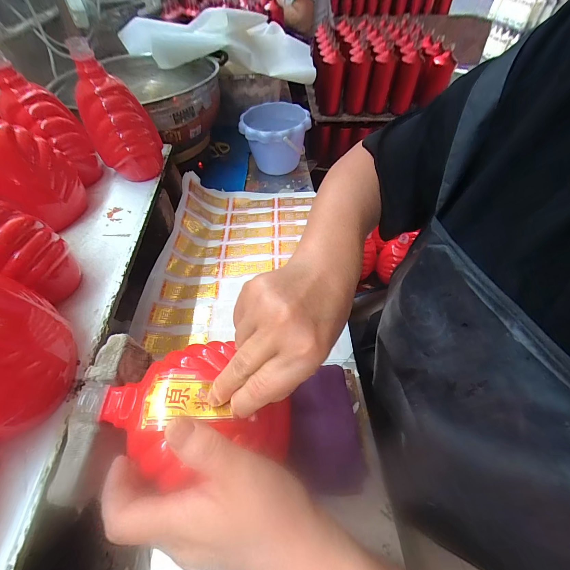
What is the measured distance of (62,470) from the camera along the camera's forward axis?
18.6 centimetres

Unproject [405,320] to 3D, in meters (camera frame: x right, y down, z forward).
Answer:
(0.114, 0.034, 0.259)

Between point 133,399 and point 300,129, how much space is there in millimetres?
585

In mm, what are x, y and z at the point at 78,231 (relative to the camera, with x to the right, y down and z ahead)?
(-279, -72, 369)

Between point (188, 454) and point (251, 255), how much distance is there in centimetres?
37.9

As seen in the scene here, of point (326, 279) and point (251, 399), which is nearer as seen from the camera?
point (251, 399)

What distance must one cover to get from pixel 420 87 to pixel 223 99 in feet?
2.761

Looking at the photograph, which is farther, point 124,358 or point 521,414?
point 124,358

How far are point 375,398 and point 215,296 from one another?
0.283 metres

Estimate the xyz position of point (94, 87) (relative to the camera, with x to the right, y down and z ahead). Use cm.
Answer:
(-23.9, -24.8, 34.4)

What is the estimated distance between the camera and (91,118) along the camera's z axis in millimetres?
365

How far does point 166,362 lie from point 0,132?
0.307m

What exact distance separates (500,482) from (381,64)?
1.350m

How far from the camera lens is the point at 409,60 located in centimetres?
102.0

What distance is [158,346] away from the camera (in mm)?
398

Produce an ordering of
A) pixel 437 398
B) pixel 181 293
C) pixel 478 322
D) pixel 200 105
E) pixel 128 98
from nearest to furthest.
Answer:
pixel 478 322 < pixel 437 398 < pixel 128 98 < pixel 181 293 < pixel 200 105

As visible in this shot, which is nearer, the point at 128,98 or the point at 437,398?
the point at 437,398

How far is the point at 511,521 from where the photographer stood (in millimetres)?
180

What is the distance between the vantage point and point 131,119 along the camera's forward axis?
357mm

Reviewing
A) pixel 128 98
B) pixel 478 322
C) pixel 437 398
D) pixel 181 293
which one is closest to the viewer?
pixel 478 322

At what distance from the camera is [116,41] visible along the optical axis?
0.716 metres

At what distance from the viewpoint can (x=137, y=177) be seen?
419mm

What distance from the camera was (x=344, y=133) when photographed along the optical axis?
1.241 metres
